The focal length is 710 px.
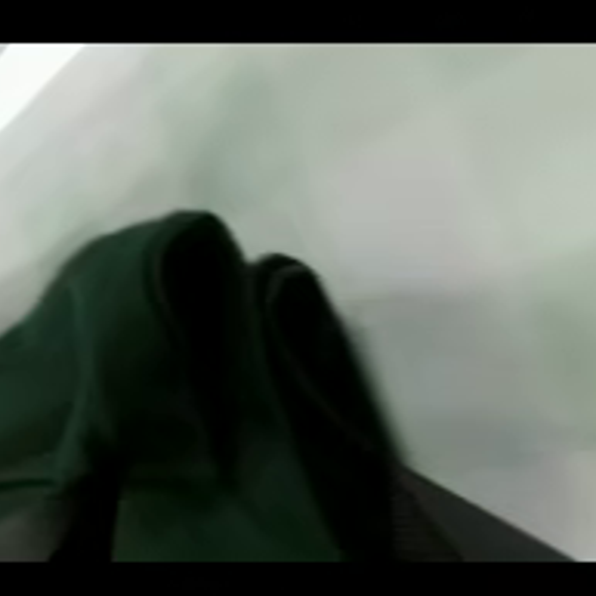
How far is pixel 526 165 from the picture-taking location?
15.2cm

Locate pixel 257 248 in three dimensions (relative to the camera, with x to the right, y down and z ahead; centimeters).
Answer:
(-1.1, -1.3, 19.2)

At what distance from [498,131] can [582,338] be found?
46 mm

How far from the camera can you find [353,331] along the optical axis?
0.18 meters

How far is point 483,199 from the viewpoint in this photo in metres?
0.16

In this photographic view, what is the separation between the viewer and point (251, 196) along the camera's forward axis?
19.0cm

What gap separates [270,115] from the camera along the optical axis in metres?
0.18

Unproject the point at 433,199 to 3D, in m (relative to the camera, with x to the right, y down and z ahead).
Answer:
(0.030, -0.022, 0.163)

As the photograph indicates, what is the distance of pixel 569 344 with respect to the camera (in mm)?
148

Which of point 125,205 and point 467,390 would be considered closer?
point 467,390

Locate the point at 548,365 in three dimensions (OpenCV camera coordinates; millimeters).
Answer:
(52, 14, 151)

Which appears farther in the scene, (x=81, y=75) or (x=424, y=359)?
(x=81, y=75)

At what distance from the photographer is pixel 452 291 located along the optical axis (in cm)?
16.2

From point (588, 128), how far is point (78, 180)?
151 millimetres

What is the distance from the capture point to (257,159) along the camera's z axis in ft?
0.62

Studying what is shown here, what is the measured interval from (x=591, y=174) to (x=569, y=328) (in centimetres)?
3.1

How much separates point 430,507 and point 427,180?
7.4 centimetres

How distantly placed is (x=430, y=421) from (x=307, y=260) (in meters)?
0.05

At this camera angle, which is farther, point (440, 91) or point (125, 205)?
point (125, 205)

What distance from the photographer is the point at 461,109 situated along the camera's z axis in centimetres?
15.8

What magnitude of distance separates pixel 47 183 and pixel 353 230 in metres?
0.12
